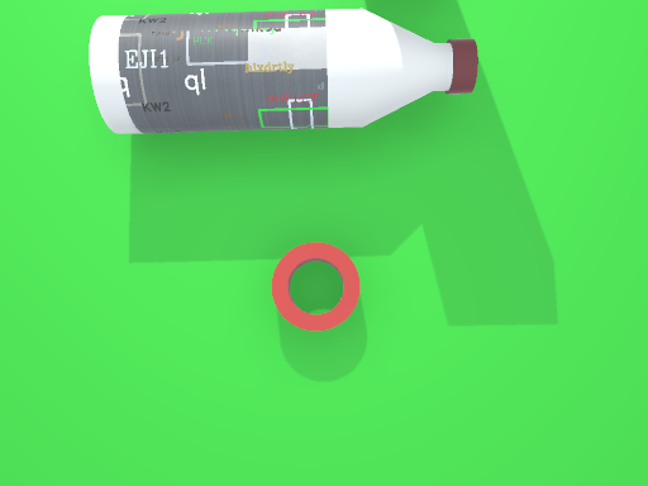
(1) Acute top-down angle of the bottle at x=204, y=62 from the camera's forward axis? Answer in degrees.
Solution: 89 deg
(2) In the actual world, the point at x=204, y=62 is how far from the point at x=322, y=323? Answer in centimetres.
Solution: 15.3 cm
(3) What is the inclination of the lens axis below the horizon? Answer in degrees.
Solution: 83 deg
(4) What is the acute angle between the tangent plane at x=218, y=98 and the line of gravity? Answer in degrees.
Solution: 43 deg
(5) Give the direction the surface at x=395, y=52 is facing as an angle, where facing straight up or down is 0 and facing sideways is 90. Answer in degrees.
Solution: 26 deg
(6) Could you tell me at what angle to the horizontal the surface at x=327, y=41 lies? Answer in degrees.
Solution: 3 deg
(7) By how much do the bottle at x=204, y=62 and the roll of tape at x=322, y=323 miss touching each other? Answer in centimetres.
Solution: 6.6 cm
